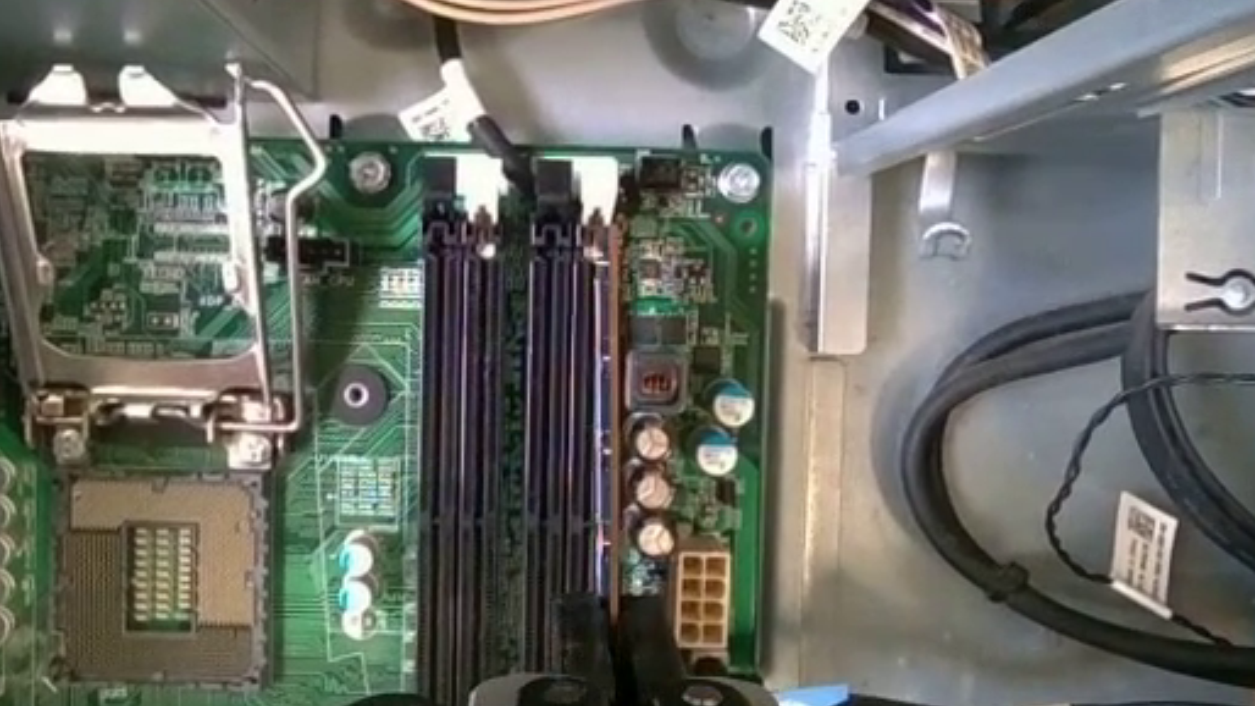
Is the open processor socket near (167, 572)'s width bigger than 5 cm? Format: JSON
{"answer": false}

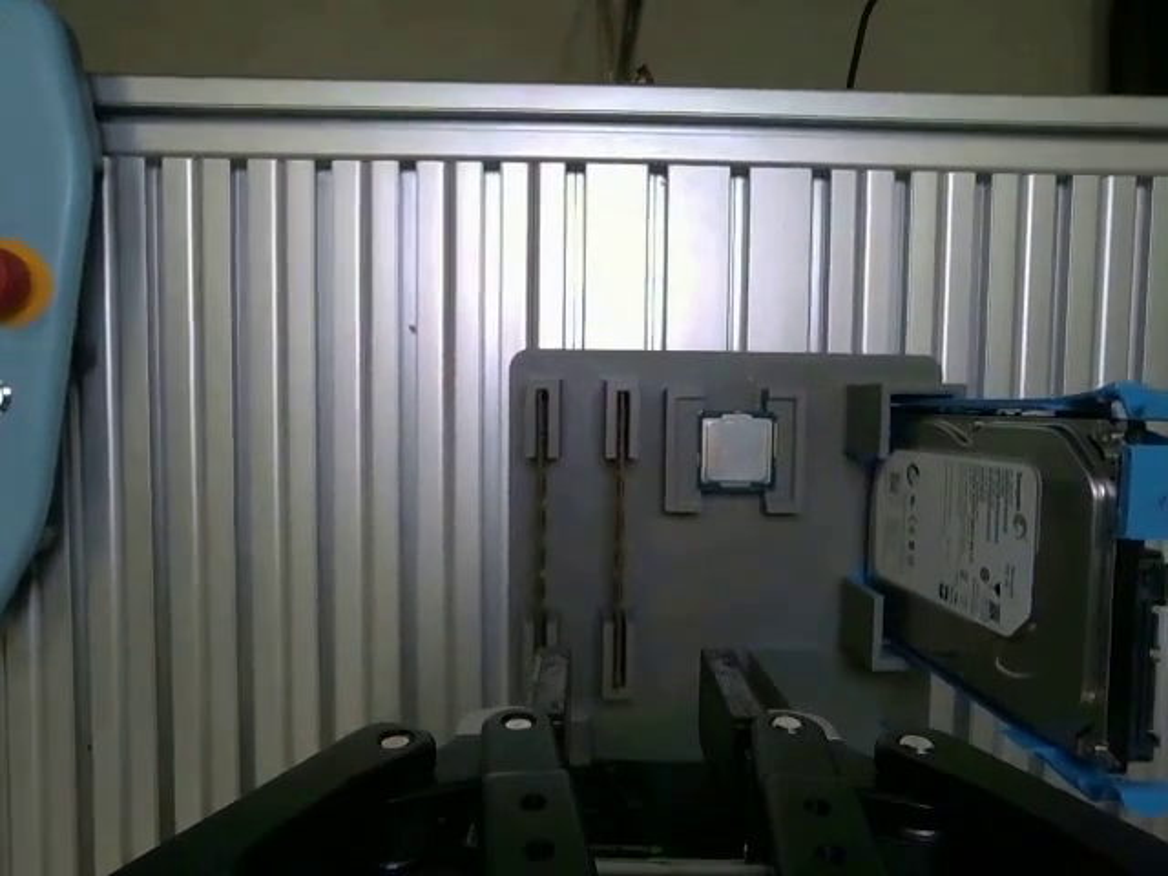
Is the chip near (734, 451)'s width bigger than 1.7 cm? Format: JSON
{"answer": true}

